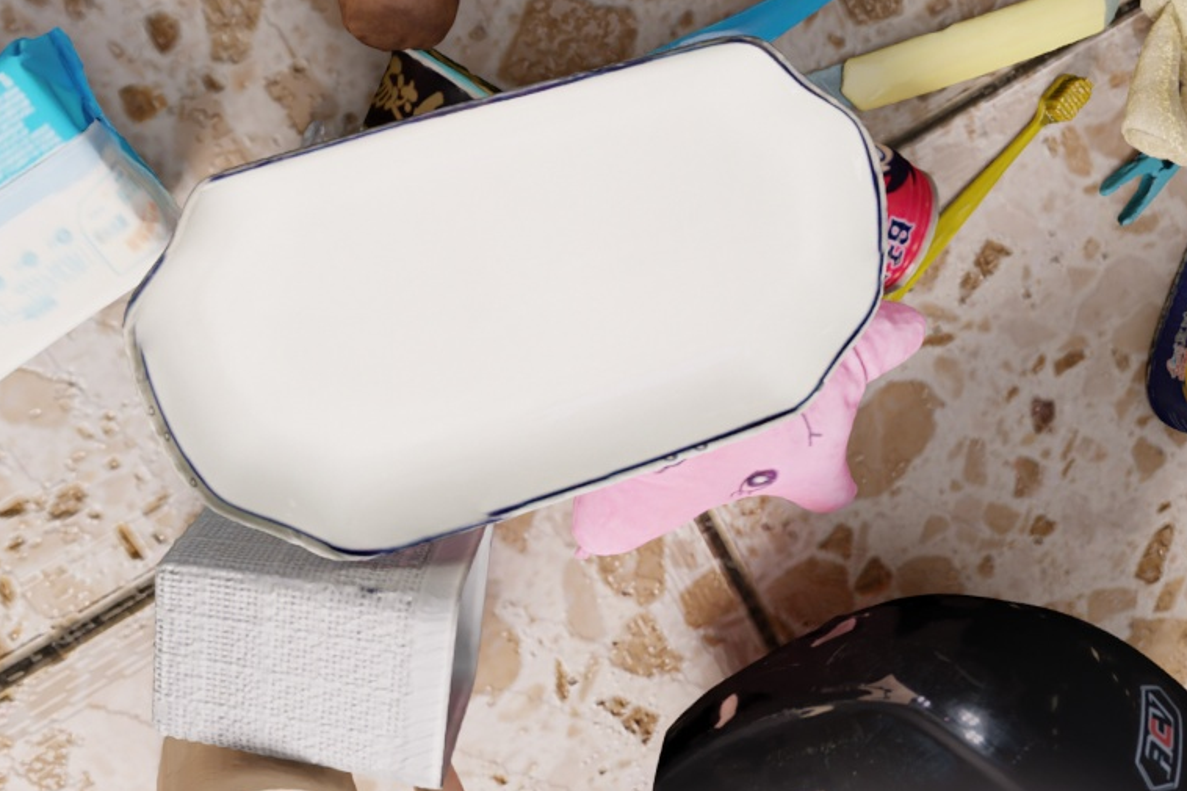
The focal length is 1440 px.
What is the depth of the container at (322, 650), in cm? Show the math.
Edge pixels: (154, 650), (477, 650)
Real span ≈ 12.8 cm
Span in pixels = 477 - 154 = 323 px
Depth = focal length × real span / span in pixels = 1440 × 12.8 / 323 = 57.1 cm
